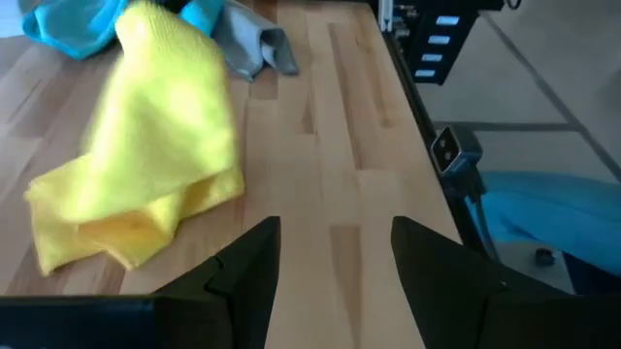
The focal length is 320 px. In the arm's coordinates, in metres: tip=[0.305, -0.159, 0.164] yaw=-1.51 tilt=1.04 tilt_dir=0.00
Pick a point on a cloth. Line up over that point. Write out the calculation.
Cloth: pixel (250, 39)
Spot straight below the gripper: (305, 343)
Offset right in the picture ≈ -0.088 m
Offset up in the picture ≈ 0.392 m
Picture right, in the arm's axes = (cos(yaw), sin(yaw)) = (cos(-1.51), sin(-1.51)) = (0.061, -0.998)
Picture up, in the arm's axes = (-sin(yaw), cos(yaw)) = (0.998, 0.061)
Move = offset right * picture right + offset up * picture up = -0.088 * (0.061, -0.998) + 0.392 * (0.998, 0.061) = (0.386, 0.112) m
Target = tip + move = (0.305, -0.159) + (0.386, 0.112) = (0.691, -0.047) m
Distance to move = sqrt(0.386^2 + 0.112^2) = 0.402 m
Lined up already (within 0.02 m)? 0.402 >= 0.02, so no
